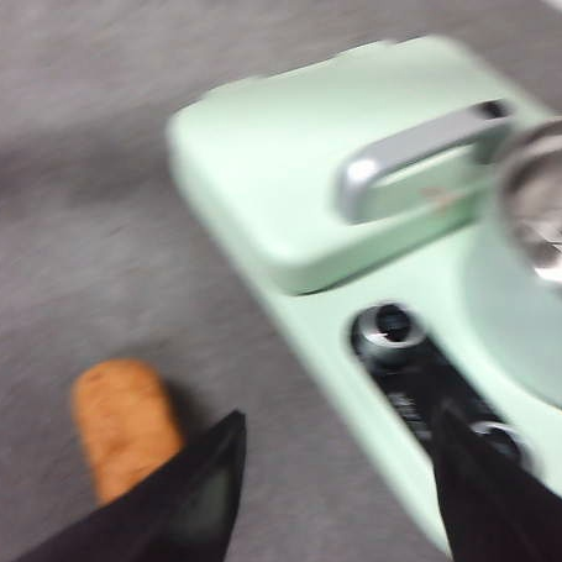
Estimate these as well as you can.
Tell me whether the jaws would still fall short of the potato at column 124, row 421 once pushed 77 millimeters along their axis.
Yes
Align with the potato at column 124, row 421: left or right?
Left
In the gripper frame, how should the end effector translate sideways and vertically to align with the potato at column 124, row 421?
Left by 112 millimeters and down by 96 millimeters
